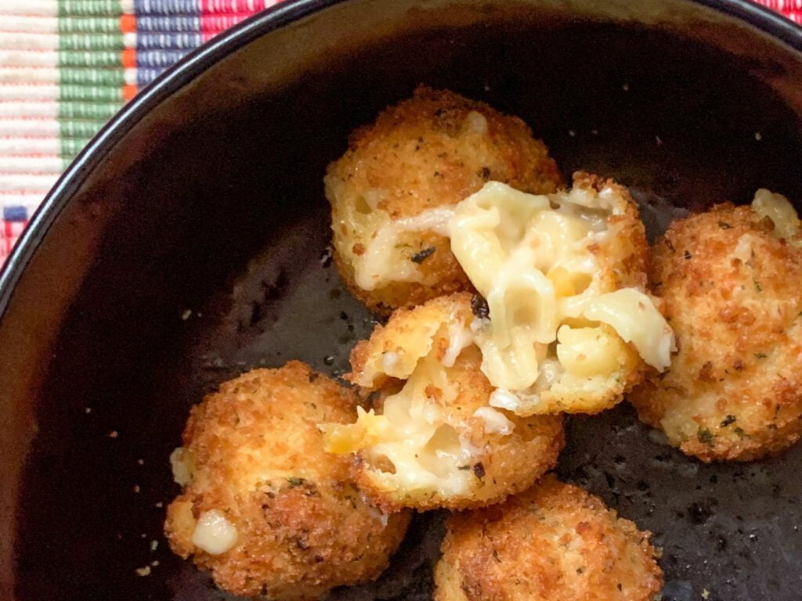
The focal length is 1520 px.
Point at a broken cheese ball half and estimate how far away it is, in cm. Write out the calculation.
Position in the image: (561, 295)
Edges: (527, 194), (597, 410)
Span in the image = √((597 − 527)² + (410 − 194)²) = 227 px
Physical span ≈ 3.9 cm
Depth = focal length × physical span ÷ span in the image = 1520 × 3.9 ÷ 227 = 26.1 cm
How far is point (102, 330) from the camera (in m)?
0.279
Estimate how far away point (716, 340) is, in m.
0.267
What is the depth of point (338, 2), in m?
0.255
